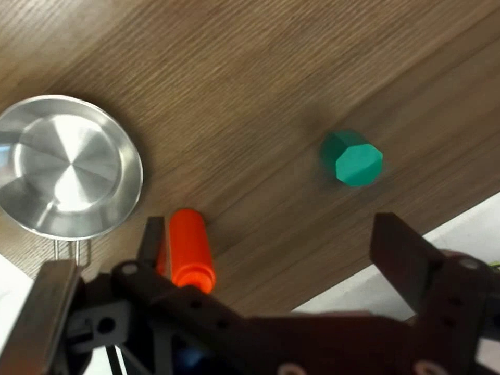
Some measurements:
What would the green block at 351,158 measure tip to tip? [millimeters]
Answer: 56
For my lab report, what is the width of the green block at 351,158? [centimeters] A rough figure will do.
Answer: 4
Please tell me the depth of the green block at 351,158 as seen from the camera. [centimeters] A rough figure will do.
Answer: 31
